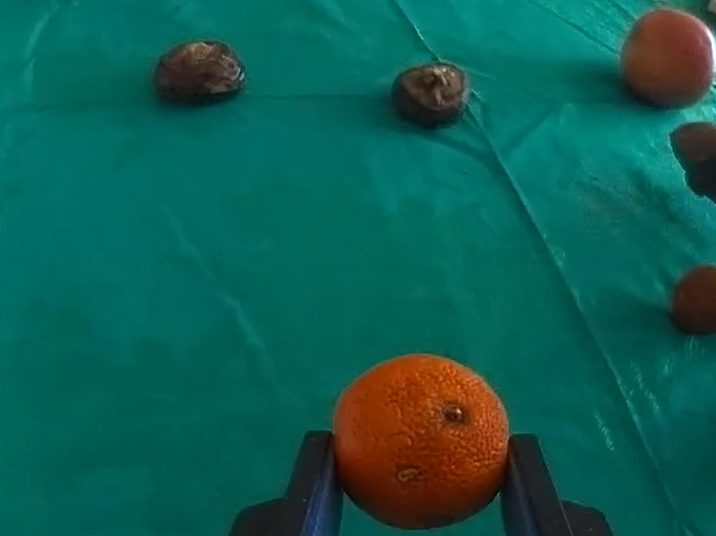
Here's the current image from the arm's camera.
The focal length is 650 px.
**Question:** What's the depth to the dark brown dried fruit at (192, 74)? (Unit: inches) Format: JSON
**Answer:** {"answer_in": 11.3}

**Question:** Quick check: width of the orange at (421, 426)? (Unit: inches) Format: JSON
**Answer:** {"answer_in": 1.3}

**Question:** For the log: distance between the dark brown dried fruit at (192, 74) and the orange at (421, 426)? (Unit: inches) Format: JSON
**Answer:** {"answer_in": 9.4}

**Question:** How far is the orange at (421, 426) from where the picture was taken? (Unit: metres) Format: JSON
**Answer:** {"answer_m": 0.116}

